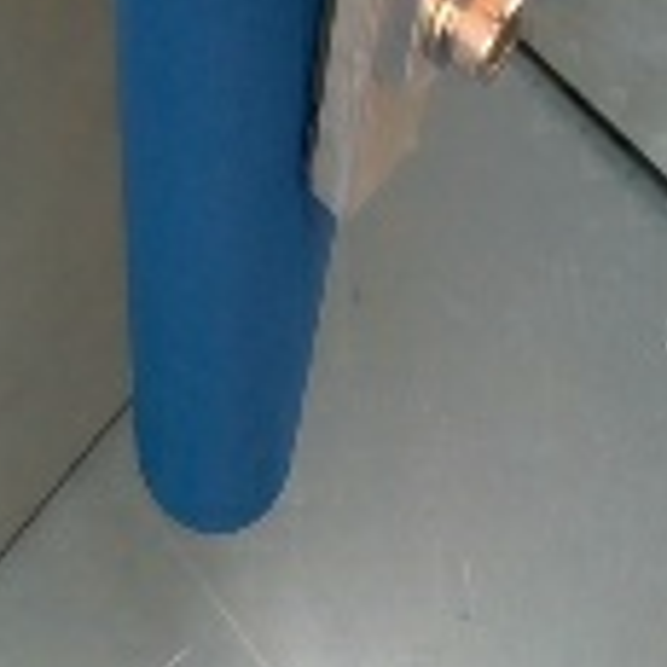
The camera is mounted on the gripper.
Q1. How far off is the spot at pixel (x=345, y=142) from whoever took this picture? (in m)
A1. About 0.137 m

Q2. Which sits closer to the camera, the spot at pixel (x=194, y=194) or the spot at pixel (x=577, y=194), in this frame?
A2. The spot at pixel (x=194, y=194)

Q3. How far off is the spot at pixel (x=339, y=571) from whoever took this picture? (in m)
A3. About 0.371 m

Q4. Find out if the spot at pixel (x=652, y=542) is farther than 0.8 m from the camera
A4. No

